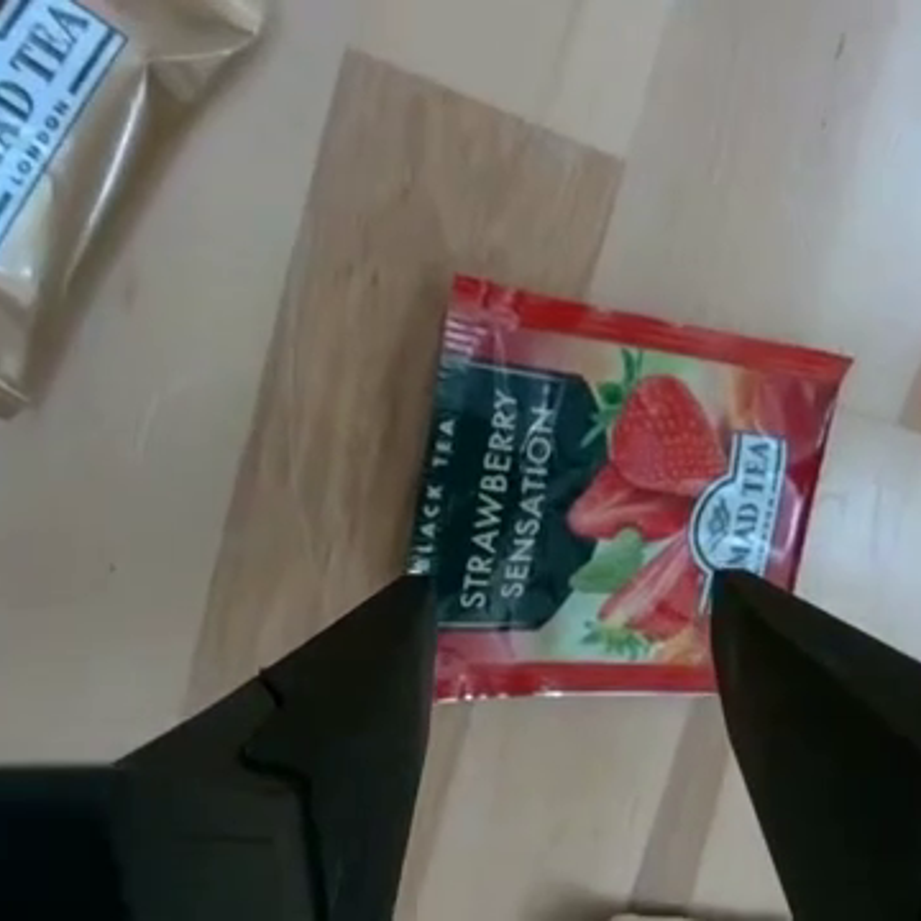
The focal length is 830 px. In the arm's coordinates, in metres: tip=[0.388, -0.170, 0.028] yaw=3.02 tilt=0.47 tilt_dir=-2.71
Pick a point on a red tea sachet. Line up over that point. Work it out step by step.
Red tea sachet: pixel (633, 520)
Where the gripper would land: (503, 571)
Gap right in the picture ≈ 0.022 m
Gap up in the picture ≈ 0.007 m
Picture right, in the arm's axes = (cos(yaw), sin(yaw)) = (cos(3.02), sin(3.02)) = (-0.993, 0.121)
Picture up, in the arm's axes = (-sin(yaw), cos(yaw)) = (-0.121, -0.993)
Move = gap right × picture right + gap up × picture up = 0.022 × (-0.993, 0.121) + 0.007 × (-0.121, -0.993) = (-0.023, -0.004) m
Target = tip + move = (0.388, -0.170) + (-0.023, -0.004) = (0.365, -0.174) m
Distance to move = √((-0.023)² + (-0.004)²) = 0.023 m
Already lined up (within 0.02 m)? 0.023 ≥ 0.02, so no
